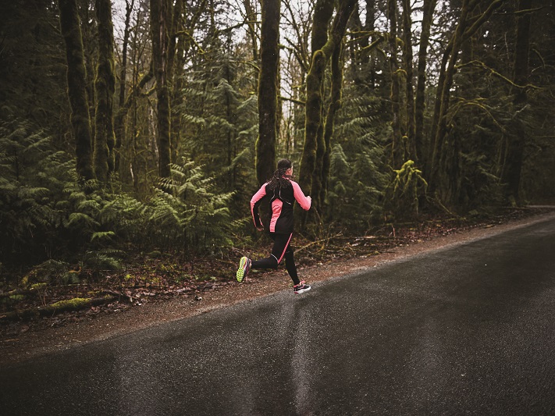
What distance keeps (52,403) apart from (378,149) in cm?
1350

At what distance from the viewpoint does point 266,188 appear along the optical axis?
5.31m

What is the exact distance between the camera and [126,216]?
25.7 ft

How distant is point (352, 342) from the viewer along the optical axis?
12.1 ft

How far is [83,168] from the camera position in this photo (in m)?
7.64

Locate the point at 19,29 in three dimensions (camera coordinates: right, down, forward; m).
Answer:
(-7.56, -5.25, 9.41)

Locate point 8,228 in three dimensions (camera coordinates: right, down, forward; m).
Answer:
(-5.05, 0.38, 6.03)

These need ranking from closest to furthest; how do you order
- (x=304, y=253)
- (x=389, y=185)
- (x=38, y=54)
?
(x=304, y=253)
(x=38, y=54)
(x=389, y=185)

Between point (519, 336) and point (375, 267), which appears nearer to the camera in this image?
point (519, 336)

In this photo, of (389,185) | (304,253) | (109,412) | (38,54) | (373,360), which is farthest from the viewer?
(389,185)

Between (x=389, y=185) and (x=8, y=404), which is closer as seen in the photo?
(x=8, y=404)

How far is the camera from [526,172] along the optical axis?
25.4 metres

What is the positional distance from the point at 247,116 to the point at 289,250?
8306 mm

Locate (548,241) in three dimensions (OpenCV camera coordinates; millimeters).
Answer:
(8035, 996, 9322)

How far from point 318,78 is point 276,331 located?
342 inches

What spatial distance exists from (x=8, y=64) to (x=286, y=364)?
1161 cm

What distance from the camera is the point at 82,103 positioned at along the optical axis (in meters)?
7.65

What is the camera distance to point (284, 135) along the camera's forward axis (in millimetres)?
27683

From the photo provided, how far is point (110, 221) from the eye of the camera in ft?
23.9

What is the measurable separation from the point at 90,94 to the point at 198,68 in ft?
15.6

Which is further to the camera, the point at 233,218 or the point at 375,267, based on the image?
the point at 233,218

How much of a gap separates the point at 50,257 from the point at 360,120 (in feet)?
37.4

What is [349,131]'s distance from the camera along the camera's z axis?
527 inches
